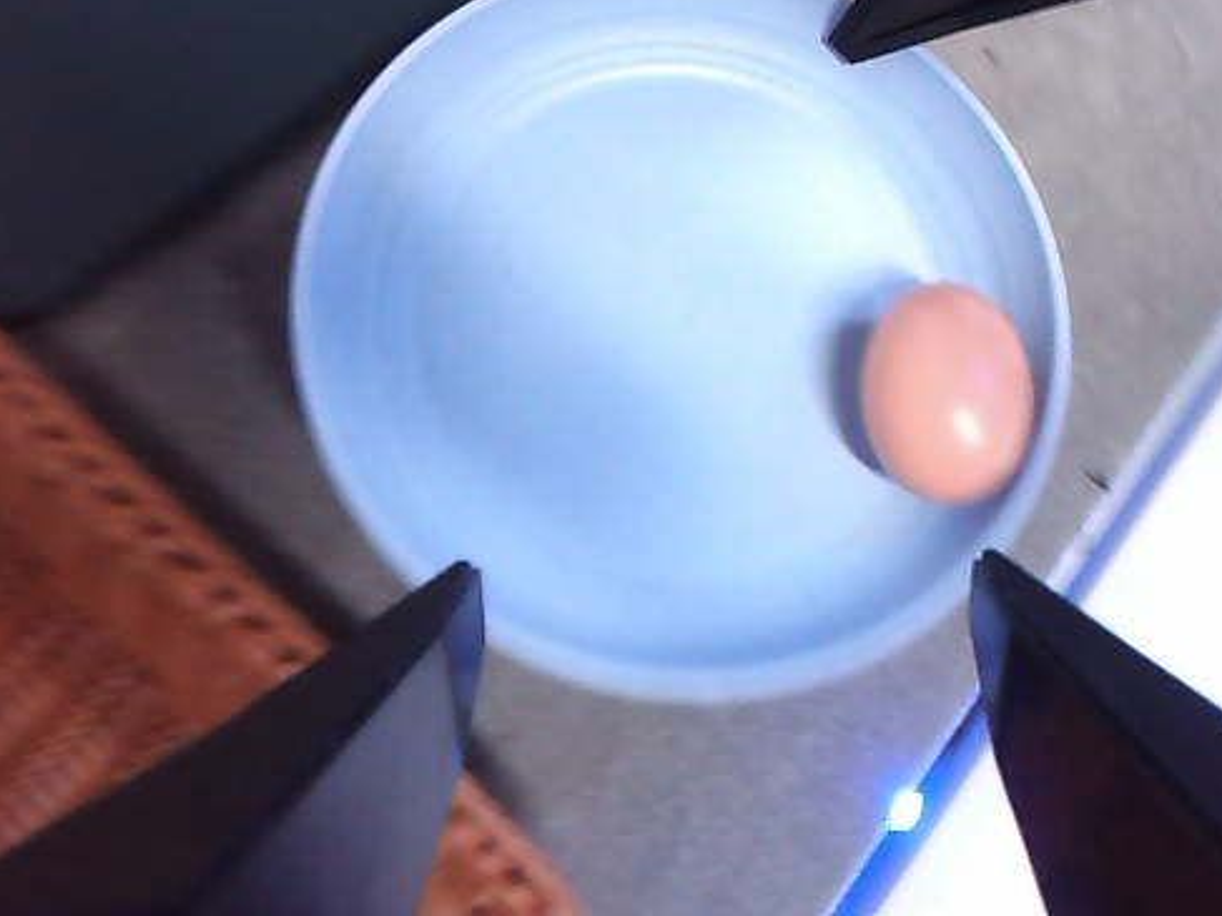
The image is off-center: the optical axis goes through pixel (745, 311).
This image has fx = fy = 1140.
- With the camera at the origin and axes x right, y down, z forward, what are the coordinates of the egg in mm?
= (57, 21, 323)
